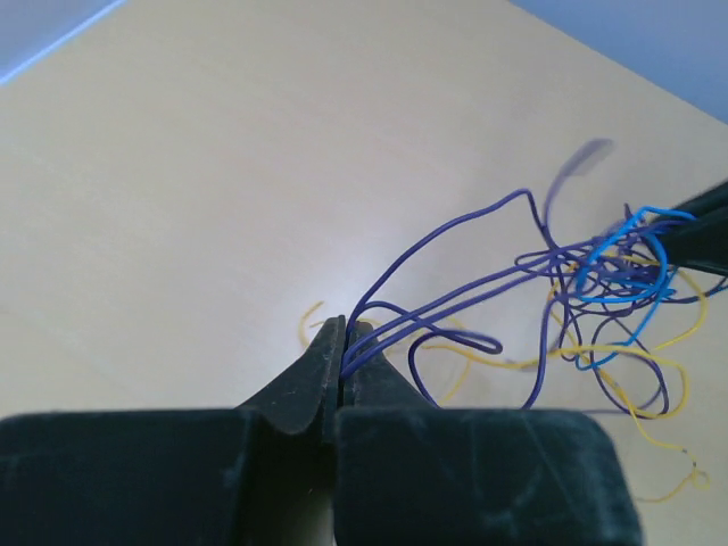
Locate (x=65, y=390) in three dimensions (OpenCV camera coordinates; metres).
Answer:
(-0.204, 0.075, 0.297)

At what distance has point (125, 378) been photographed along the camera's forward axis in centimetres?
30.7

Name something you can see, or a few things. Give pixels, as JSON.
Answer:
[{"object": "cables", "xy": [614, 267]}]

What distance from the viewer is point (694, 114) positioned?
0.52 meters

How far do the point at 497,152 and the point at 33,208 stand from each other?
409 millimetres

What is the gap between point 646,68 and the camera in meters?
0.56

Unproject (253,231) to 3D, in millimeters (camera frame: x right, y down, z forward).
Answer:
(-94, -39, 366)

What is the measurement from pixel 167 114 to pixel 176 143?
0.03 m

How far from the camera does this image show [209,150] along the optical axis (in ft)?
1.27

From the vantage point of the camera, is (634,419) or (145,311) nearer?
(145,311)

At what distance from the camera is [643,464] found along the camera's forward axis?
1.136ft

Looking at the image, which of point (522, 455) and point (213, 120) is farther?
point (213, 120)

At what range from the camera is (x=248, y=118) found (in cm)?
40.8

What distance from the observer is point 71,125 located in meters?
0.37

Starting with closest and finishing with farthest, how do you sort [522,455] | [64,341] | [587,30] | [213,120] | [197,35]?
[522,455], [64,341], [213,120], [197,35], [587,30]

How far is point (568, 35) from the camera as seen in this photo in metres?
0.54

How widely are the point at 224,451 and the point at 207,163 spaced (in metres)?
0.39
